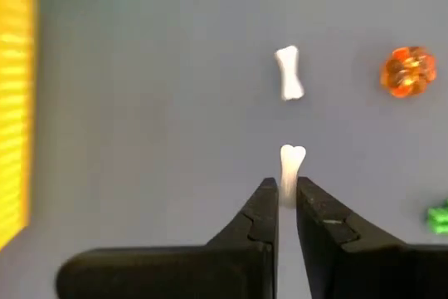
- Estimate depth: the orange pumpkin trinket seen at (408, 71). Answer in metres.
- 0.128 m
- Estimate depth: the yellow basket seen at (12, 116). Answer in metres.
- 0.127 m
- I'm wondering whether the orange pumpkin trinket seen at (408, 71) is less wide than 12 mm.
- No
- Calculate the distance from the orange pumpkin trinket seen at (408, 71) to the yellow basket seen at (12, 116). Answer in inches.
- 7.5 in
